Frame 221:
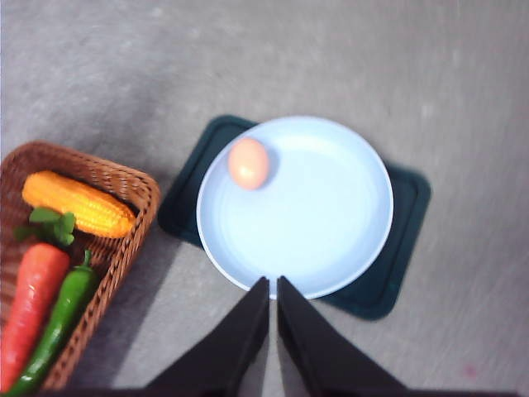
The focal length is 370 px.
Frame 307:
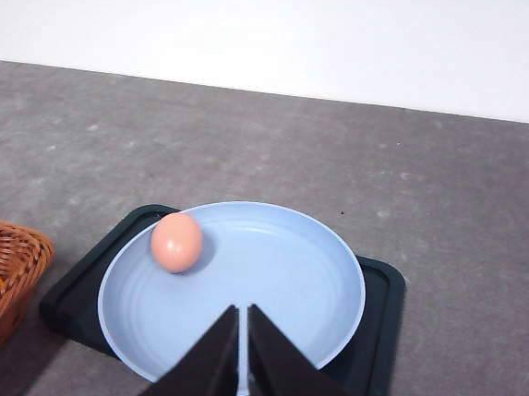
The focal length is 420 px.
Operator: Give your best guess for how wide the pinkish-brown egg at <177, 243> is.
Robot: 4.3 centimetres
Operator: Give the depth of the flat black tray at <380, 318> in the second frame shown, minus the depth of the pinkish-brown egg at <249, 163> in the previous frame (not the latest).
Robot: -6.7 centimetres
